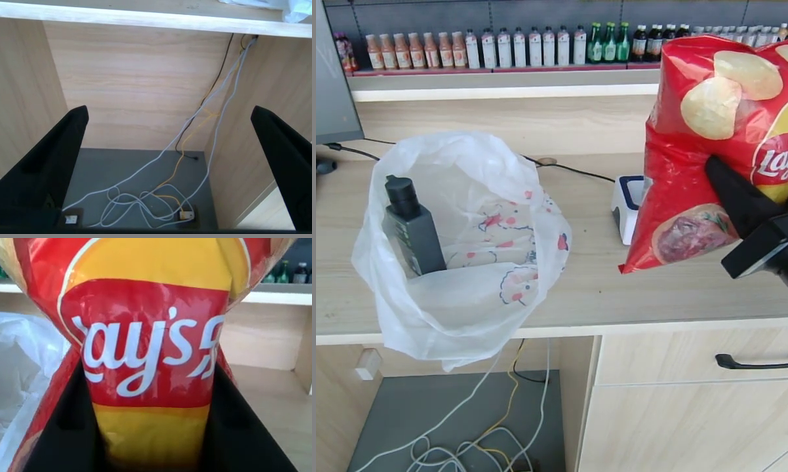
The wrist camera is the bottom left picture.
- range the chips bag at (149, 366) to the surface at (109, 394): 0.5 inches
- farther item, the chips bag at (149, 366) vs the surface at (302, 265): The surface at (302, 265)
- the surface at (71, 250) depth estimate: 2.5 inches
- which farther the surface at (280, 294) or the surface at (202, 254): The surface at (280, 294)
